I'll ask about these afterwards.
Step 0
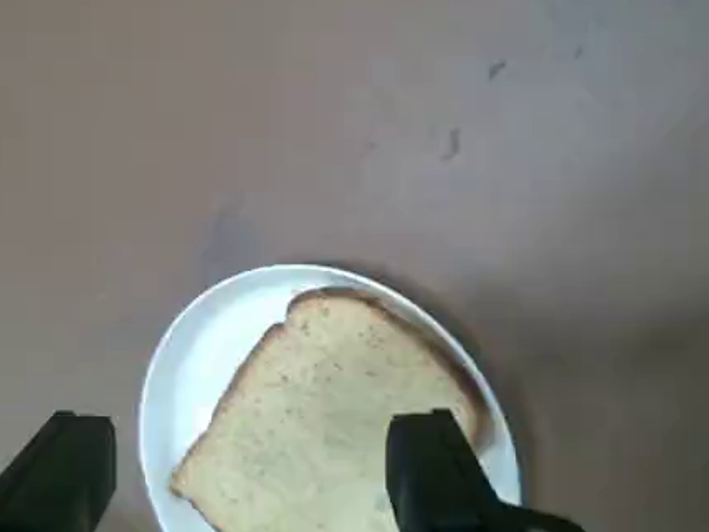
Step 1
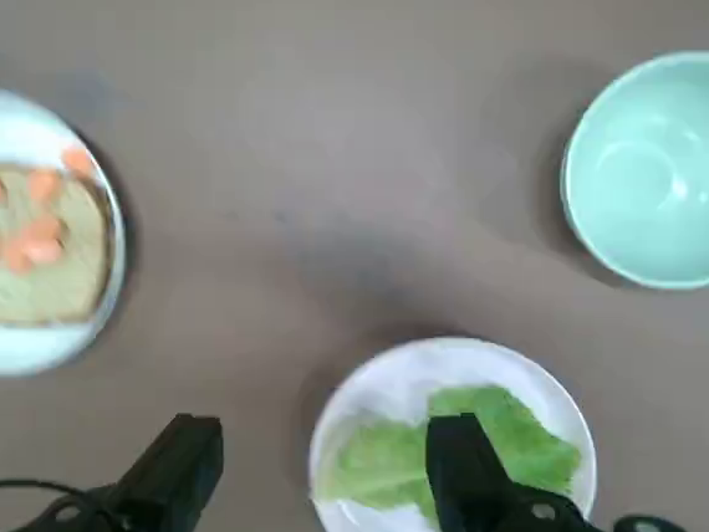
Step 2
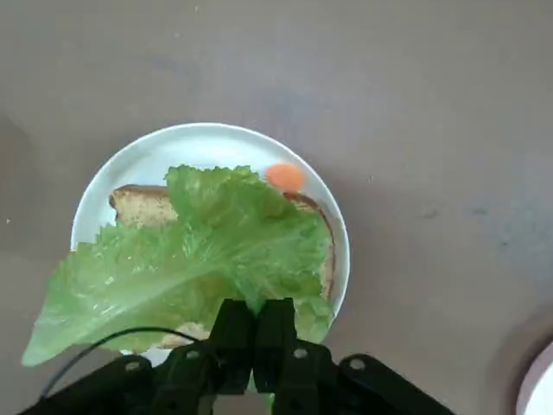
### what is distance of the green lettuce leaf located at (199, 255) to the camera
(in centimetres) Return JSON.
{"estimate_cm": 14.9}

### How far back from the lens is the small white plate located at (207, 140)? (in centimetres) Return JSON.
{"estimate_cm": 21.5}

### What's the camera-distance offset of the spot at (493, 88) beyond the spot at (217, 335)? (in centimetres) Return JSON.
{"estimate_cm": 10.6}

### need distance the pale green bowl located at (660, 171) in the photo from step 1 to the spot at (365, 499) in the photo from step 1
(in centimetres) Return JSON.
{"estimate_cm": 28.6}

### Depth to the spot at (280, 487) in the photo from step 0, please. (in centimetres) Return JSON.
{"estimate_cm": 29.8}

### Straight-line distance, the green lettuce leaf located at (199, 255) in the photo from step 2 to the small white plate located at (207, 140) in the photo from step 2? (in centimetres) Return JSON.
{"estimate_cm": 9.4}

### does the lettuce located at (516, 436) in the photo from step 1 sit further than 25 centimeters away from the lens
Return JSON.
{"estimate": true}

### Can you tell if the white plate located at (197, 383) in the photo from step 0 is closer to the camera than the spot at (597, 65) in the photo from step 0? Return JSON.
{"estimate": false}

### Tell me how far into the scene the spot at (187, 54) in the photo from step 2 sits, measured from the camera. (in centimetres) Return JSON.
{"estimate_cm": 21.3}

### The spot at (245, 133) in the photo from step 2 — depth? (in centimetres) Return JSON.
{"estimate_cm": 20.9}

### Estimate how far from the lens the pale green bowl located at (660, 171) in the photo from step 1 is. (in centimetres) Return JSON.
{"estimate_cm": 29.3}

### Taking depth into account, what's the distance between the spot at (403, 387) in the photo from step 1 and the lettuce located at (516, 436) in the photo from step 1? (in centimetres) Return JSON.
{"estimate_cm": 8.1}

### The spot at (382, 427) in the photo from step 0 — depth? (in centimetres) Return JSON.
{"estimate_cm": 28.4}

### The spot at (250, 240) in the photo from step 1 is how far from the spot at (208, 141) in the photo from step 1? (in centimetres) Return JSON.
{"estimate_cm": 7.1}

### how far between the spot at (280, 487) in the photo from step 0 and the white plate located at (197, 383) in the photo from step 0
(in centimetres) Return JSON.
{"estimate_cm": 6.7}

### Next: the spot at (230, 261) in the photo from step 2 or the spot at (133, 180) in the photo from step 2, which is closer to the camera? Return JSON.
{"estimate": "spot at (230, 261) in the photo from step 2"}

